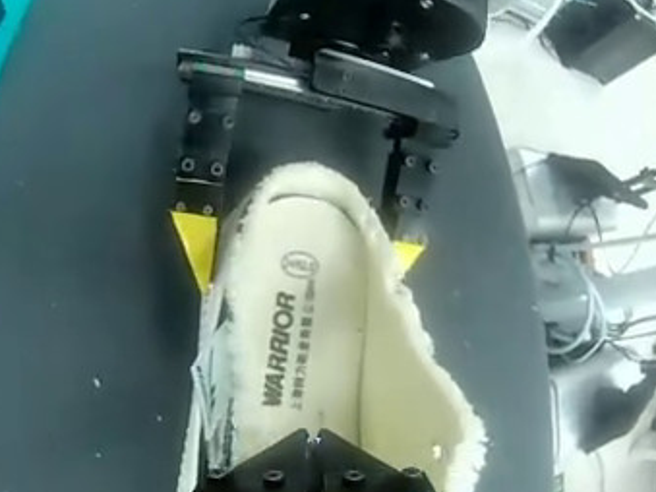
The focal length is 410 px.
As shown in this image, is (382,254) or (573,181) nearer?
(382,254)

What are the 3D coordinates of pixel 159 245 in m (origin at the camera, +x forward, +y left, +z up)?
(0.193, 0.084, 0.002)

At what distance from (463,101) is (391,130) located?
0.410ft

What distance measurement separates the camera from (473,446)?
0.383 feet

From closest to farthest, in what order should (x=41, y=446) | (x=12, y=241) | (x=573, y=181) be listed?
(x=41, y=446) < (x=12, y=241) < (x=573, y=181)

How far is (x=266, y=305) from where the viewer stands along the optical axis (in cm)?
17.8

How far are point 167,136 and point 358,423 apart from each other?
180 millimetres

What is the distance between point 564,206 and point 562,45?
4.355 ft

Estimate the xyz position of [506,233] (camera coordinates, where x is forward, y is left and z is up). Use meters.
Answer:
(0.268, -0.124, 0.011)

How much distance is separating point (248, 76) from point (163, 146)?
7.5 cm

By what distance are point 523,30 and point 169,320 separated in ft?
7.03

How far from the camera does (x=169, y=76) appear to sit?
219mm

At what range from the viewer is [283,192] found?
18.0cm

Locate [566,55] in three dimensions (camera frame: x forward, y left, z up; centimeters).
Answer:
(166.1, -119.7, 100.1)

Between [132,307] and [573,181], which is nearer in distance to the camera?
[132,307]

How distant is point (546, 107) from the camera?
1538 mm

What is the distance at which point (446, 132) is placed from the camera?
0.611 ft

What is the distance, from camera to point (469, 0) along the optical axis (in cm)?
12.1

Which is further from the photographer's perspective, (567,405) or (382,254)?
(567,405)

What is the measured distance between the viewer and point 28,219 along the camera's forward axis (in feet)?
0.57

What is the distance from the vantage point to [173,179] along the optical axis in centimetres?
20.4

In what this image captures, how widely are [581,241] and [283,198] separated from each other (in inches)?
40.58

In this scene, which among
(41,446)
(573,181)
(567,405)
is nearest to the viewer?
(41,446)
